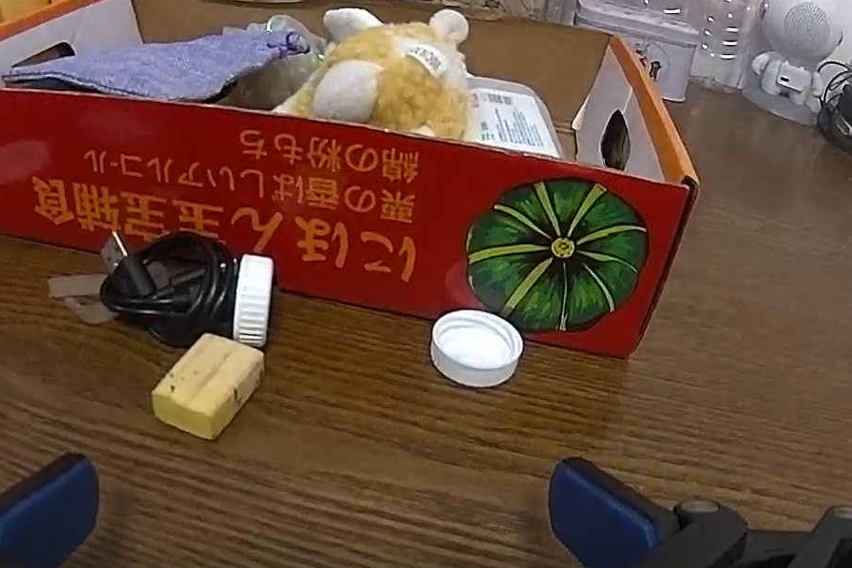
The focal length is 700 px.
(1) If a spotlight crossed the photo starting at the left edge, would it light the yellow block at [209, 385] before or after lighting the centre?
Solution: Before
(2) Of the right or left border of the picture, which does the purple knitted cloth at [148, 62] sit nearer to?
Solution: Left
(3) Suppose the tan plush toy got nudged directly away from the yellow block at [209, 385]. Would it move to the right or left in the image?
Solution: Right
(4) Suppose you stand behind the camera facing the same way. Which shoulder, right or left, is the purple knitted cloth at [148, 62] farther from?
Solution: Right
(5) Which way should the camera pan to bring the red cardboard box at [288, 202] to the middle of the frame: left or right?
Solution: Left
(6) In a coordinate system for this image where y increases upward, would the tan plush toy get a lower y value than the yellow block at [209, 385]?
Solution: No
